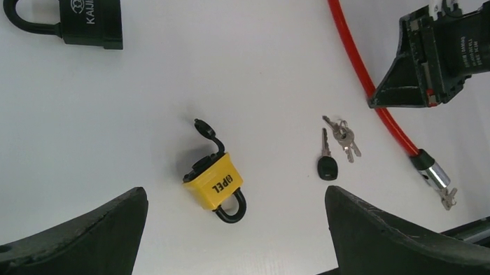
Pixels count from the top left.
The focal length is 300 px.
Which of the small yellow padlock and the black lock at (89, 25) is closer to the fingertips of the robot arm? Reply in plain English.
My pick is the small yellow padlock.

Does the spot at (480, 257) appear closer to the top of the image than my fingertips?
No.

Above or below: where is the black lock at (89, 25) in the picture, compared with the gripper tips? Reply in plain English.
The black lock at (89, 25) appears above the gripper tips in the picture.

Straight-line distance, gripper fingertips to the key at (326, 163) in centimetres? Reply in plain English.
About 22.6 cm.

